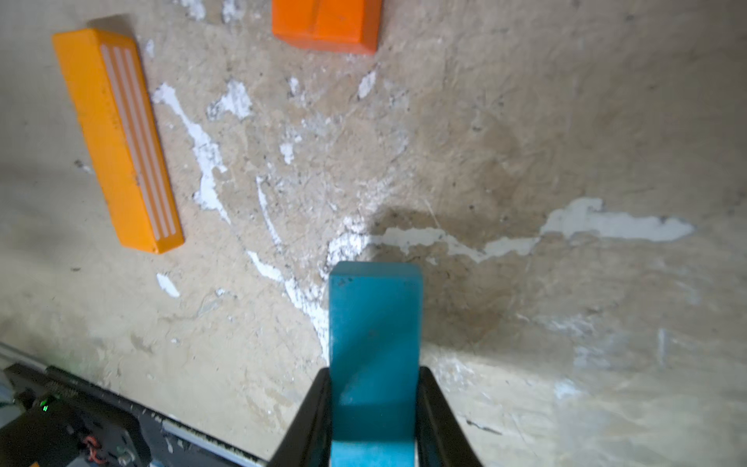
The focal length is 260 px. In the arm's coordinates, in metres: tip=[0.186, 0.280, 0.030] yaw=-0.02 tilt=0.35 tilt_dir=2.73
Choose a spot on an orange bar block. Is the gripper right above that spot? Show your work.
Orange bar block: at (99, 60)
Going straight down, the gripper lands at: (373, 382)
Offset right in the image ≈ -0.112 m
Offset up in the image ≈ 0.104 m
Image right, in the arm's axes = (cos(yaw), sin(yaw)) = (cos(-0.02), sin(-0.02)) = (1.000, -0.020)
Image up, in the arm's axes = (-sin(yaw), cos(yaw)) = (0.020, 1.000)
Move = offset right * image right + offset up * image up = -0.112 * (1.000, -0.020) + 0.104 * (0.020, 1.000) = (-0.110, 0.106) m
Goal = tip + move = (0.186, 0.280) + (-0.110, 0.106) = (0.076, 0.386) m
Length of the move = sqrt((-0.110)^2 + 0.106^2) = 0.153 m
Lined up (within 0.02 m)? 0.153 >= 0.02, so no
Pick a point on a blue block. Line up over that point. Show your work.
Blue block: at (374, 290)
Going straight down, the gripper lands at: (373, 382)
Offset right in the image ≈ 0.001 m
Offset up in the image ≈ 0.037 m
Image right, in the arm's axes = (cos(yaw), sin(yaw)) = (cos(-0.02), sin(-0.02)) = (1.000, -0.020)
Image up, in the arm's axes = (-sin(yaw), cos(yaw)) = (0.020, 1.000)
Move = offset right * image right + offset up * image up = 0.001 * (1.000, -0.020) + 0.037 * (0.020, 1.000) = (0.002, 0.037) m
Goal = tip + move = (0.186, 0.280) + (0.002, 0.037) = (0.188, 0.317) m
Length of the move = sqrt(0.002^2 + 0.037^2) = 0.037 m
Lined up before the move (within 0.02 m)? 0.037 >= 0.02, so no
